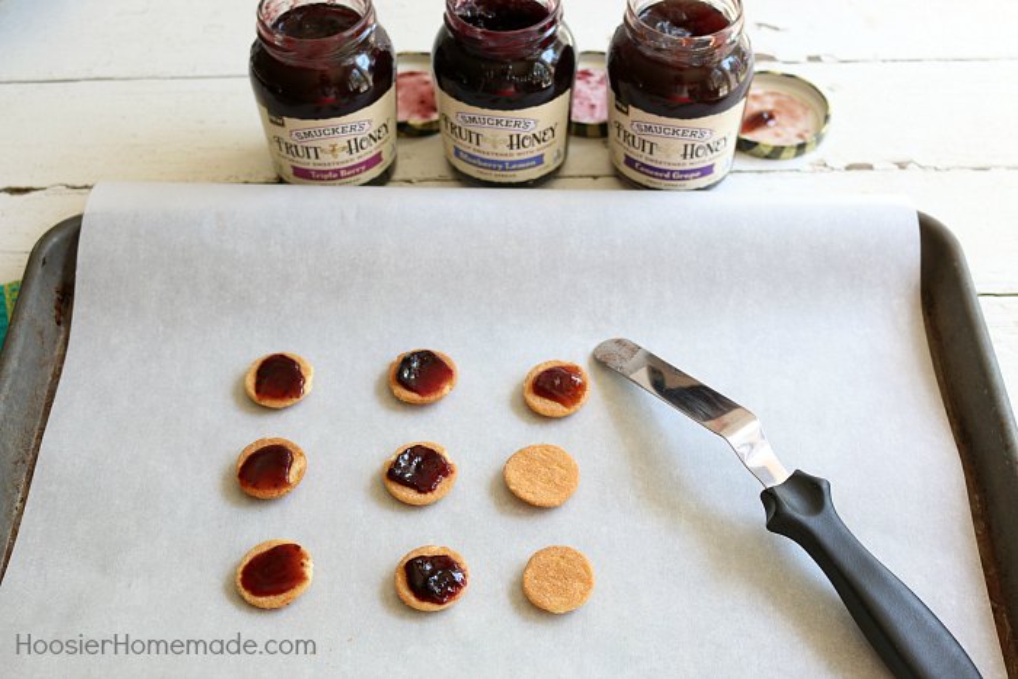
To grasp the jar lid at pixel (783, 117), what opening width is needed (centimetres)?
Approximately 6.0 cm.

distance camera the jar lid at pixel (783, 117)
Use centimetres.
Approximately 101.2 cm.

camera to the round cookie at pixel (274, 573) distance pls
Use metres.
Approximately 0.802 m.

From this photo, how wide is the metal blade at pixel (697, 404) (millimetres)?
Approximately 19 mm.

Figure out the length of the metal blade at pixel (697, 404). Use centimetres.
Approximately 11.9 cm.

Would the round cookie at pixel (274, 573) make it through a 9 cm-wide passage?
Yes.

